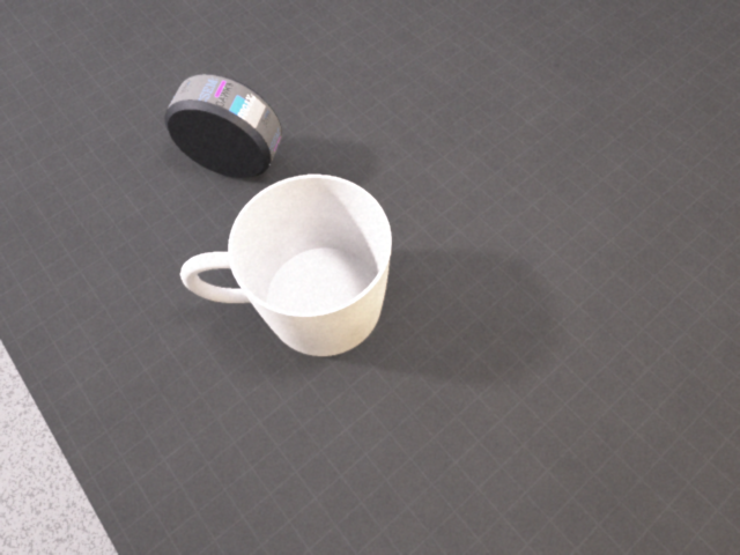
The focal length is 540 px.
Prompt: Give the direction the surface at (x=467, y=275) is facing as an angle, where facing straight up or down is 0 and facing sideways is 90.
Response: 0°

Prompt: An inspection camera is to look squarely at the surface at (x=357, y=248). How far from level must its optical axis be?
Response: 5°

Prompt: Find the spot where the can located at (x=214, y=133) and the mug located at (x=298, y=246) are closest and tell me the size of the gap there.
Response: 0.068 meters

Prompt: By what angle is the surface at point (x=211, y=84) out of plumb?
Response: 90°

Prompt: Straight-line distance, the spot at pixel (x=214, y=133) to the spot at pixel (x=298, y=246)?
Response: 0.106 meters

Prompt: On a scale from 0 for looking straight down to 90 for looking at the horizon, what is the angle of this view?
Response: 27°

